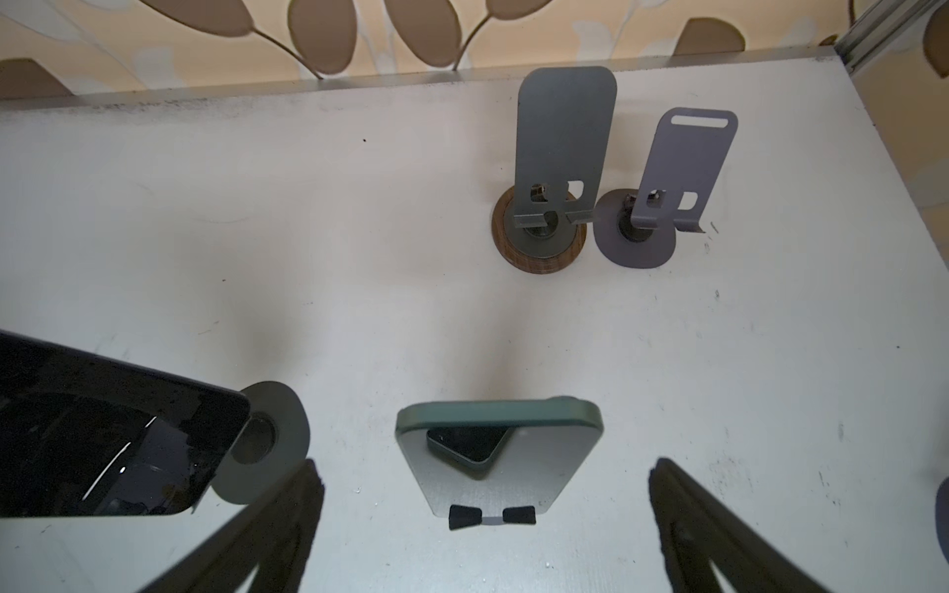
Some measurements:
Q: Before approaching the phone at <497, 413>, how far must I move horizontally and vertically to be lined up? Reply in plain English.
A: Shift 0.2 inches right and 0.3 inches up.
